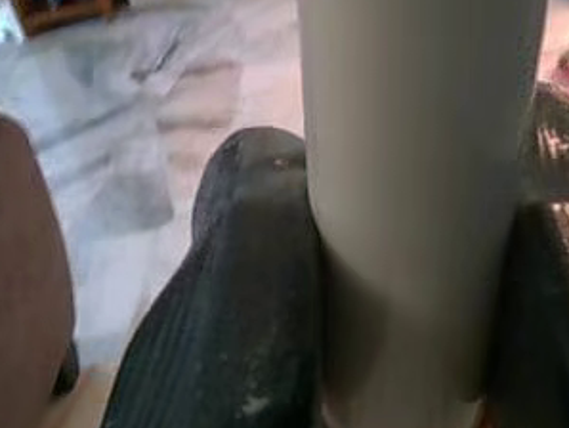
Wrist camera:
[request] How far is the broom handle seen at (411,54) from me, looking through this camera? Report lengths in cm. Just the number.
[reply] 6.0
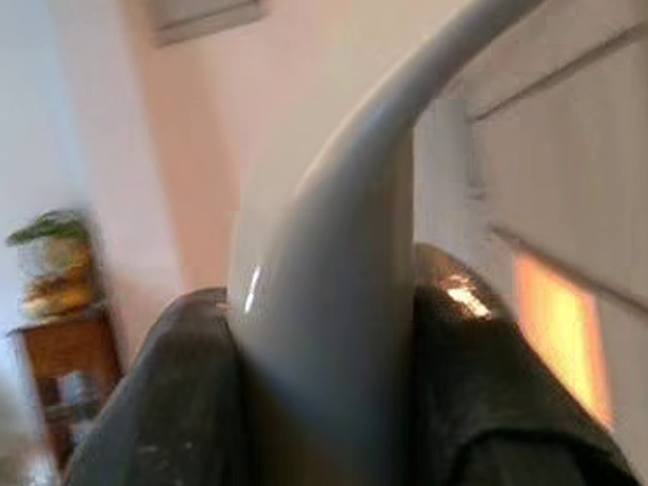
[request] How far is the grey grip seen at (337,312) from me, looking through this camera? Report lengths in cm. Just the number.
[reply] 7.1
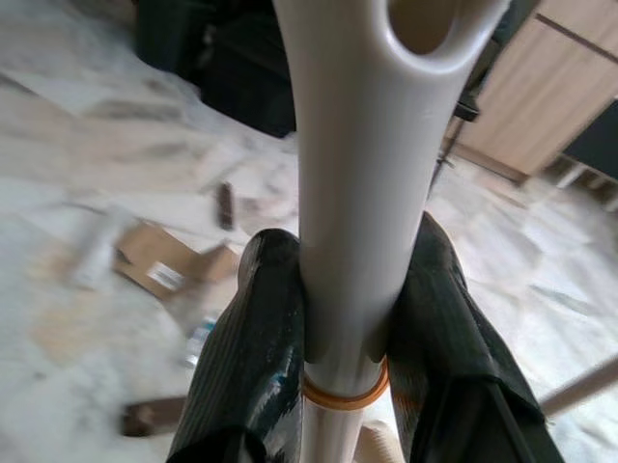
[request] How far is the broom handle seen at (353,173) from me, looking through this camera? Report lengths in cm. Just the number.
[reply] 5.8
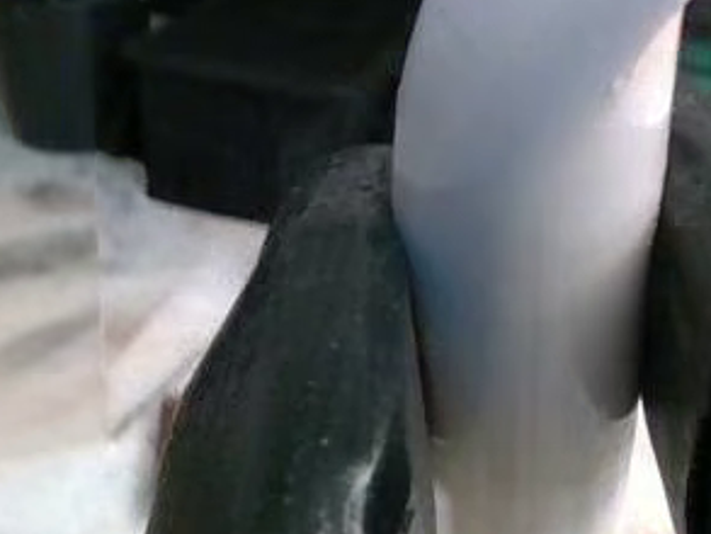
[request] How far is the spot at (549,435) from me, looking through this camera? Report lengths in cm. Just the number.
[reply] 8.3
